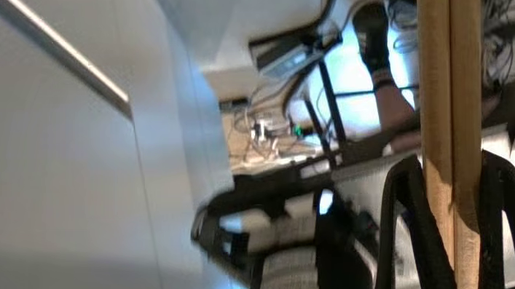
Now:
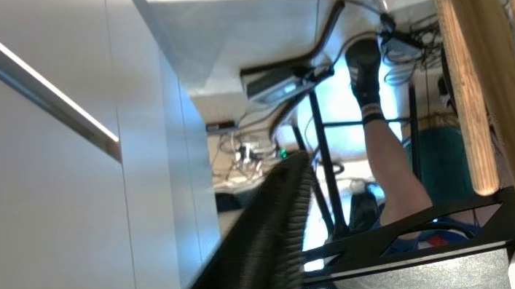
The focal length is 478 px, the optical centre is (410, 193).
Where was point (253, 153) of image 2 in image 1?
[267, 130]
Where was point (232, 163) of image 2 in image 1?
[248, 142]
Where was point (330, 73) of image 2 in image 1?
[338, 41]
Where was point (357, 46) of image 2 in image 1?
[364, 10]
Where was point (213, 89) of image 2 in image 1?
[223, 63]
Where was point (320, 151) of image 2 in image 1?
[333, 123]
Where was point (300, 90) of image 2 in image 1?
[310, 60]
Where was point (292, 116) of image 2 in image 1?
[304, 89]
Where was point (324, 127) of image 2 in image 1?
[336, 97]
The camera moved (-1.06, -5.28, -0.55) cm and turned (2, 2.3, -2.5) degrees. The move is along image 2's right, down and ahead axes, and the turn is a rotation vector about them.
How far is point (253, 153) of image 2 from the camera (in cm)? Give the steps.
Match in image 1: (267, 130)
Lens distortion: small
With the camera's turn undone = (267, 130) rotated by (-2, -2.3, 2.5) degrees = (249, 140)
Disparity in y = 140 - 153 = -13 px
Pixels from centre = 140 - 193 = -53 px
Depth = (focal length * move down - pixels from centre * move ahead) / disparity = (478 * (-5.28) - (-53) * (-0.55)) / (-13) = (-2523.84 - 29.15) / (-13) = -2552.99 / (-13) = 196.4 cm
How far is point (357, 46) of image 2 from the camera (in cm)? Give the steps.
Match in image 1: (364, 10)
Lens distortion: small
With the camera's turn undone = (364, 10) rotated by (-2, -2.3, 2.5) degrees = (353, 26)
Disparity in y = 26 - 46 = -20 px
Pixels from centre = 26 - 193 = -167 px
Depth = (focal length * move down - pixels from centre * move ahead) / disparity = (478 * (-5.28) - (-167) * (-0.55)) / (-20) = (-2523.84 - 91.85) / (-20) = -2615.69 / (-20) = 130.8 cm
